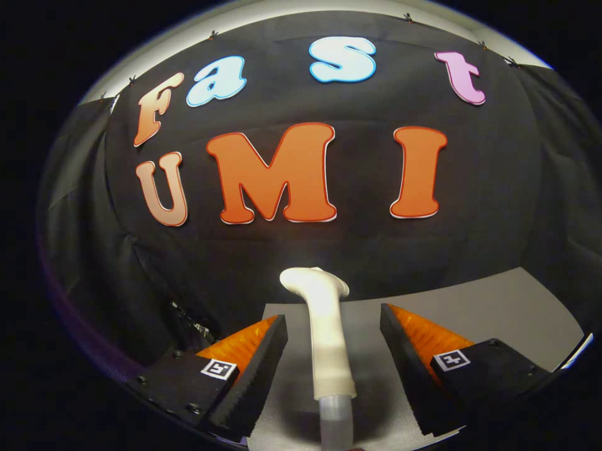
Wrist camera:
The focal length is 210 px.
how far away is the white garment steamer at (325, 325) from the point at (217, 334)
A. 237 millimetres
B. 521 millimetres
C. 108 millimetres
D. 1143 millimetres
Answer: D
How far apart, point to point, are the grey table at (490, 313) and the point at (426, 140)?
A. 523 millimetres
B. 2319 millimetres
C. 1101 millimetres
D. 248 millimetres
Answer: A
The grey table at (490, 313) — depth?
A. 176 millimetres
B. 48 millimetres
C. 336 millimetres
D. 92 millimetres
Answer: A
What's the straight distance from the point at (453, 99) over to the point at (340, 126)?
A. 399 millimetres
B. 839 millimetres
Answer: A
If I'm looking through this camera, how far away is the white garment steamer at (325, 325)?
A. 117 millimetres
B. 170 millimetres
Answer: B
